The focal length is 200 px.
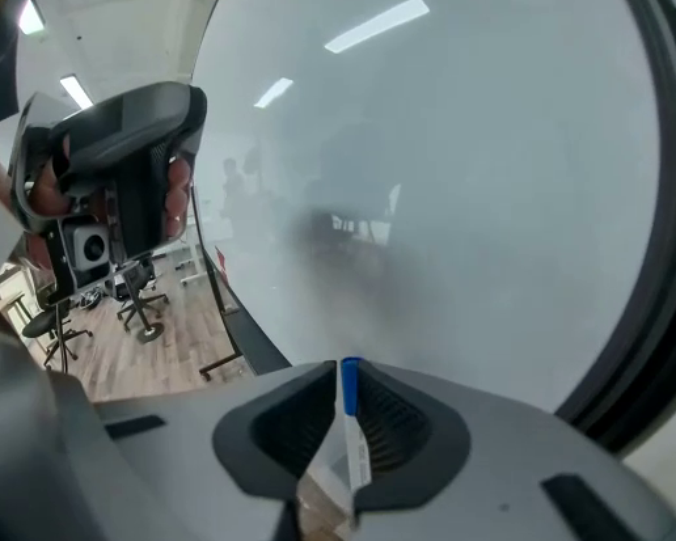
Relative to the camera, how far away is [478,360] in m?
0.079

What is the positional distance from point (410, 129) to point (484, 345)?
4.27 inches

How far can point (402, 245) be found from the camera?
0.100 m

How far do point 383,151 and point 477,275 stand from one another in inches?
3.05

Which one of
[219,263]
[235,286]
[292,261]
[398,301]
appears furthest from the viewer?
[219,263]

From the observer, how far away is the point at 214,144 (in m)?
0.367

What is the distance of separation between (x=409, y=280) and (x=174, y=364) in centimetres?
209.2

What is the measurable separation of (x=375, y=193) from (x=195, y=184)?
39.14 inches

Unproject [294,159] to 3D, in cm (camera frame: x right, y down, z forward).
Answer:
(-3.8, -9.6, 15.5)

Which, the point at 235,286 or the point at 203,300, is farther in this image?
the point at 203,300

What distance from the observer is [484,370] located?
0.078 m

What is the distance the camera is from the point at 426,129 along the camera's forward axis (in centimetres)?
7.3

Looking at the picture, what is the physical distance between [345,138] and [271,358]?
0.320m

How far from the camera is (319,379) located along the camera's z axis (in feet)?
0.294

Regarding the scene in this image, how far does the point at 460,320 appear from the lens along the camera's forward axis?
84 mm

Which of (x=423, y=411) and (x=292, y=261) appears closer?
(x=423, y=411)

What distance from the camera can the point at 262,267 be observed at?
26.9cm

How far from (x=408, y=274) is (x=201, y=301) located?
2.799 m

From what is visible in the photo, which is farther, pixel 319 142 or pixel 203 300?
pixel 203 300

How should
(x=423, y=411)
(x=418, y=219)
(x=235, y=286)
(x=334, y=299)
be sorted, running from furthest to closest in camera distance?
(x=235, y=286) > (x=334, y=299) > (x=418, y=219) > (x=423, y=411)

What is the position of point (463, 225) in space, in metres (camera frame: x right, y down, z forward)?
(0.053, -0.019, 0.074)

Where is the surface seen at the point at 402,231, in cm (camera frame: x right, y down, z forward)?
(3.3, -2.0, 9.8)

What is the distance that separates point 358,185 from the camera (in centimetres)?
11.2
